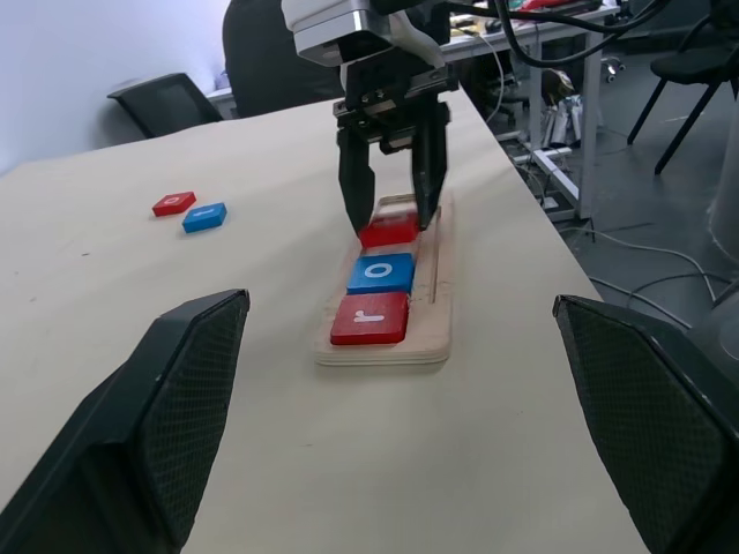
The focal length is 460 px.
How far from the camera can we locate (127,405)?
59 mm

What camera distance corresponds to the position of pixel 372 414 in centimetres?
16.5

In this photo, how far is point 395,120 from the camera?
240mm

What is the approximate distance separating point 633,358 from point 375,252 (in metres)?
0.180

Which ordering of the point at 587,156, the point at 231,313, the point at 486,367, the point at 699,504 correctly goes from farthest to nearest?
the point at 587,156 > the point at 486,367 > the point at 231,313 > the point at 699,504

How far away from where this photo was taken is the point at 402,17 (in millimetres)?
210

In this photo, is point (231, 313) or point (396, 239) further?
point (396, 239)

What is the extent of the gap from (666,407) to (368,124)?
8.31 inches

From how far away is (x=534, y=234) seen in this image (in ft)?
0.816

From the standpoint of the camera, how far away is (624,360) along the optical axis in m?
0.076

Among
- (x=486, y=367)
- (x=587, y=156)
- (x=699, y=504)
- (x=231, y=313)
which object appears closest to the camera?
(x=699, y=504)

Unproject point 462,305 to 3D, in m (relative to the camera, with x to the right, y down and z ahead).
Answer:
(0.041, 0.011, 0.209)

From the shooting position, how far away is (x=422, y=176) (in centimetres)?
23.6

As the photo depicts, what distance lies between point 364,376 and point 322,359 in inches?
0.71

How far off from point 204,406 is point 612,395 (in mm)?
69

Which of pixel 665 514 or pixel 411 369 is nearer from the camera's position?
pixel 665 514

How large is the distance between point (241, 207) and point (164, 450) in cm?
34.2

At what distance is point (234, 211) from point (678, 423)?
0.360 meters

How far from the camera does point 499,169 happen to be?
13.49 inches

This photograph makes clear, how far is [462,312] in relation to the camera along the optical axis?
0.672ft

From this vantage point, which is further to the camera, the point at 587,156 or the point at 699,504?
the point at 587,156

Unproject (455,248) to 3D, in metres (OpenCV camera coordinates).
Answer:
(0.045, -0.017, 0.246)

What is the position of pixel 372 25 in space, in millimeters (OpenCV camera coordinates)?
(0, -103, 183)
